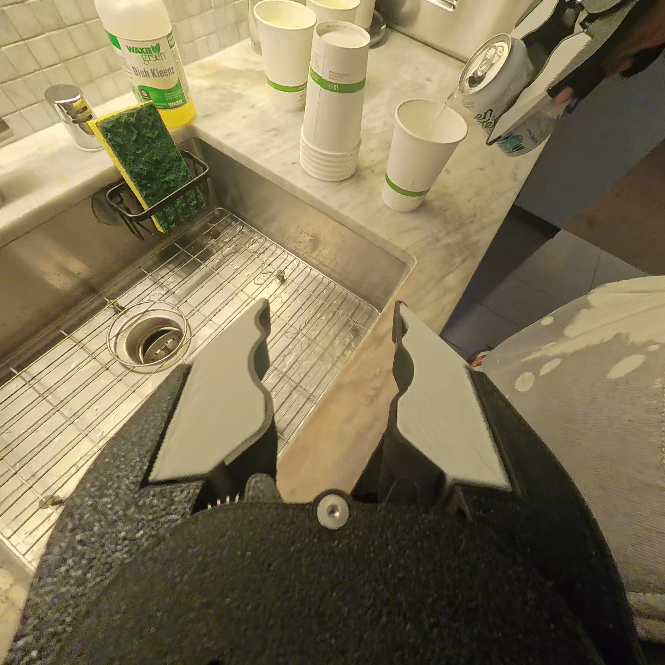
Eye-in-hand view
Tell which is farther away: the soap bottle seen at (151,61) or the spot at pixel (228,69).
the spot at pixel (228,69)

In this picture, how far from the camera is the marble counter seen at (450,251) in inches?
15.7 in

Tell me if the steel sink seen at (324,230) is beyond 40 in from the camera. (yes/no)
no

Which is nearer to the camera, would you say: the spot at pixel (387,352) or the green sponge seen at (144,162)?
the spot at pixel (387,352)

